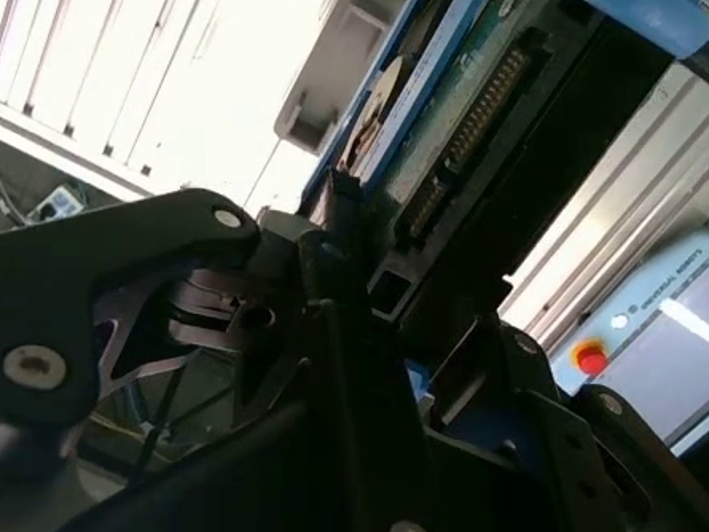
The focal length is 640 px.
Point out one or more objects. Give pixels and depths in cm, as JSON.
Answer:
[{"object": "disk", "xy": [462, 93], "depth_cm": 12.9}]

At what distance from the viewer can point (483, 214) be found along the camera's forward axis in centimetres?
12.1

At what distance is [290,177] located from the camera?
0.63 metres

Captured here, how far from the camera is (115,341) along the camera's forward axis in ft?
0.31

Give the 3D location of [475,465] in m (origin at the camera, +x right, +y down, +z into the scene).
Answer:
(0.017, 0.029, 0.090)

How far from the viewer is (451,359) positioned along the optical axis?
0.13 metres

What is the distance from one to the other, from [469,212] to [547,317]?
0.62 metres

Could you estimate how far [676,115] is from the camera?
23.39 inches

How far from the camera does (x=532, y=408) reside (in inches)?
3.96

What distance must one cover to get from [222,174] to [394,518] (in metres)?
0.59

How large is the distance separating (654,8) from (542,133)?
1.02 inches

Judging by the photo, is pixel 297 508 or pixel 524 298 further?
pixel 524 298

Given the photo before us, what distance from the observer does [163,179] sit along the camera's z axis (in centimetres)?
63.1

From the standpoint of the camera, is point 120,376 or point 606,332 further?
point 606,332

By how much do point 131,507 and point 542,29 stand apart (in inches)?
3.84

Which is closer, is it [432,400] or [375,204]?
[432,400]

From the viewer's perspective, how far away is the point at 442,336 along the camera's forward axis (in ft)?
0.43

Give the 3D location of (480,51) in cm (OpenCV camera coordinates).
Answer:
(2.6, -4.5, 13.2)
